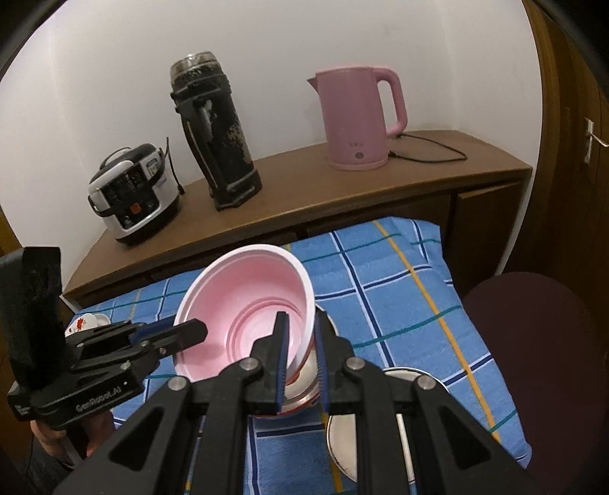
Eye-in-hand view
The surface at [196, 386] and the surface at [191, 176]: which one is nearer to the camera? The surface at [196, 386]
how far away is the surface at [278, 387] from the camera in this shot 72 mm
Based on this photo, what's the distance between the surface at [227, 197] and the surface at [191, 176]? 372 mm
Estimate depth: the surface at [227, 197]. 445 mm
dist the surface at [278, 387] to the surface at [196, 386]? 31 mm
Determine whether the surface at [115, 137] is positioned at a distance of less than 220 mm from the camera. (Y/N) N
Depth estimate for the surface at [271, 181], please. 530 mm
